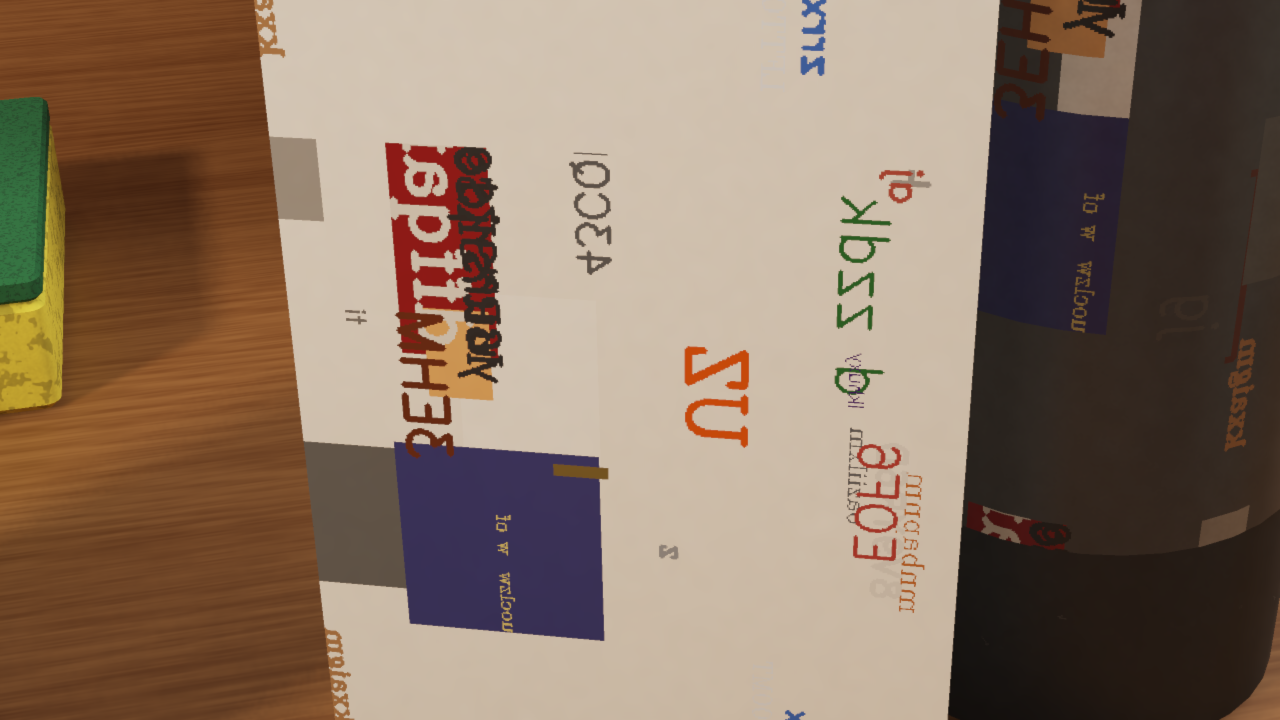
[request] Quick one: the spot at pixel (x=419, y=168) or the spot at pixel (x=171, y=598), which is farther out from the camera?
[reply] the spot at pixel (x=171, y=598)
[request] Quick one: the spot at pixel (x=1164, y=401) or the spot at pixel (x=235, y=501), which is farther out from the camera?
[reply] the spot at pixel (x=235, y=501)
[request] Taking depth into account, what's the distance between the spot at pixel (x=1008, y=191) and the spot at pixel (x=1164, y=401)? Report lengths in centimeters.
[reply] 4.2 centimeters
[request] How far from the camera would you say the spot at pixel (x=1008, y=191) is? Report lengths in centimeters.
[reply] 30.5 centimeters
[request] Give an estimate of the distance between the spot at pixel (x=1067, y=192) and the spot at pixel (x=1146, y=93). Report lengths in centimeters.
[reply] 1.9 centimeters
